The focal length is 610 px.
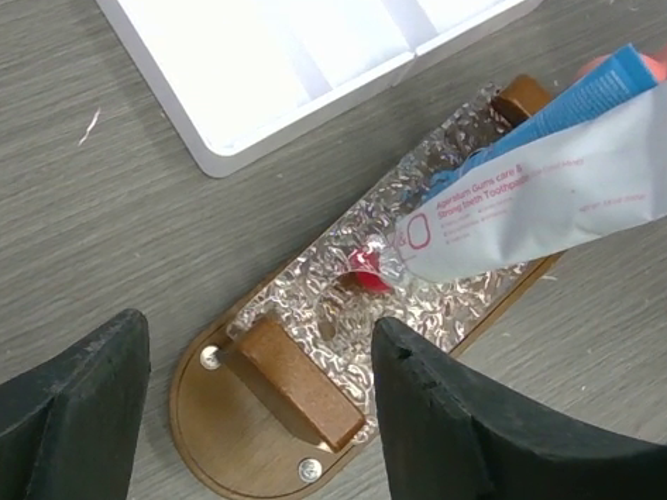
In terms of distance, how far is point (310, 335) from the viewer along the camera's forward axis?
0.254m

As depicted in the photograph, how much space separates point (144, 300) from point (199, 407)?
2.71 inches

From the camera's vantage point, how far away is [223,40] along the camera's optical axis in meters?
0.368

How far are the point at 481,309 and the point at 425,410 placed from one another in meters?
0.192

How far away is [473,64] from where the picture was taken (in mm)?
421

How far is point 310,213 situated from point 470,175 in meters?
0.139

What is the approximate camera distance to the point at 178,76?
0.354 metres

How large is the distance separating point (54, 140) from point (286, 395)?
207mm

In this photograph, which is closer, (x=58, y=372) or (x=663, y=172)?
(x=58, y=372)

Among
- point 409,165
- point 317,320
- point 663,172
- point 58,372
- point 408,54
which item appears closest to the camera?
point 58,372

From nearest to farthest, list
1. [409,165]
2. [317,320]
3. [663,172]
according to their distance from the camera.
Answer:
[663,172] < [317,320] < [409,165]

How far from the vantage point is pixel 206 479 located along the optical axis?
0.296m

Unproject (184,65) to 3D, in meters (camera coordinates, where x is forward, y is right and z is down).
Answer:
(0.357, -0.090, -0.110)

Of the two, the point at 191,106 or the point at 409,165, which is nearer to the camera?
the point at 409,165

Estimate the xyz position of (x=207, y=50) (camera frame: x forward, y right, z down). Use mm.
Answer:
(364, -77, -122)

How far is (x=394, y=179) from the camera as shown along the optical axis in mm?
281

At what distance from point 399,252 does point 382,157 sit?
12.7 cm

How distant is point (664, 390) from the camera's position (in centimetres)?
40.9

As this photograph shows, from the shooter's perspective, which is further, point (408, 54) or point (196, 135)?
point (408, 54)

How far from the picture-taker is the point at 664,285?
0.425 metres

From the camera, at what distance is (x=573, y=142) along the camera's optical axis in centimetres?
20.8

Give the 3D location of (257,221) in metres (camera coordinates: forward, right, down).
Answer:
(0.355, -0.045, -0.017)

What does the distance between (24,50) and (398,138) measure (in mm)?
231
